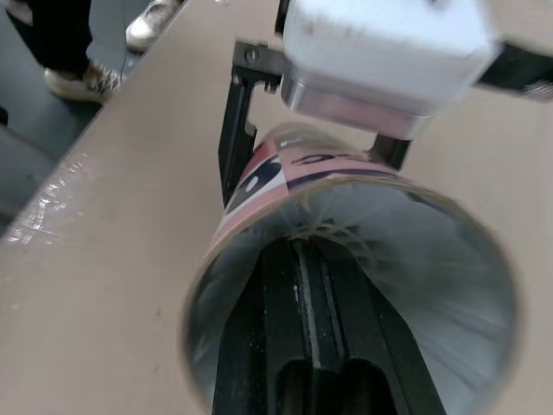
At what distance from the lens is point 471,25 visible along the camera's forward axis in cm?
7.6

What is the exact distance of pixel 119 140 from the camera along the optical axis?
22.4 cm

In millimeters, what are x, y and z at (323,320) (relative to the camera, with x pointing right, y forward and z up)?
(8, 62, -19)

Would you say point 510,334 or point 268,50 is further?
point 268,50

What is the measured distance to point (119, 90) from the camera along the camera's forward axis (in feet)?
0.784

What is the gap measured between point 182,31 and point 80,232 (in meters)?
0.164

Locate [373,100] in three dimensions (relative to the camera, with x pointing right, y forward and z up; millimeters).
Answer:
(23, 87, 25)

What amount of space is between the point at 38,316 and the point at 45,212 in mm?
56

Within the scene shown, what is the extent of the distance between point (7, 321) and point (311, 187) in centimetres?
18.0

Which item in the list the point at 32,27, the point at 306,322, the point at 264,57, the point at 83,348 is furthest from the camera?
the point at 32,27

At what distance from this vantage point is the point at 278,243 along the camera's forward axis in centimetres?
7.9

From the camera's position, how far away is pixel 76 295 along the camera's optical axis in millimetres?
185

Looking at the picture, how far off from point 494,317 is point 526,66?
2.55 inches

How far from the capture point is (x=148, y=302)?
0.192 m

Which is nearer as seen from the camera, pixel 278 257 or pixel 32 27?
pixel 278 257

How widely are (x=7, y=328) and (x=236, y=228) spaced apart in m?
0.165

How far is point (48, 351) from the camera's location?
17.2cm

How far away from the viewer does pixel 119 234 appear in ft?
0.663

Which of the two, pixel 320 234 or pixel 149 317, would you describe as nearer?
pixel 320 234

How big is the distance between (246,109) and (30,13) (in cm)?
82.0

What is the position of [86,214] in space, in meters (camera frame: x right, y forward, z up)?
(-0.106, 0.202, -0.004)

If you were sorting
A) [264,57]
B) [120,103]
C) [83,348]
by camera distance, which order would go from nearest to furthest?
[264,57], [83,348], [120,103]

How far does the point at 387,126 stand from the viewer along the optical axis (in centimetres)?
9.2
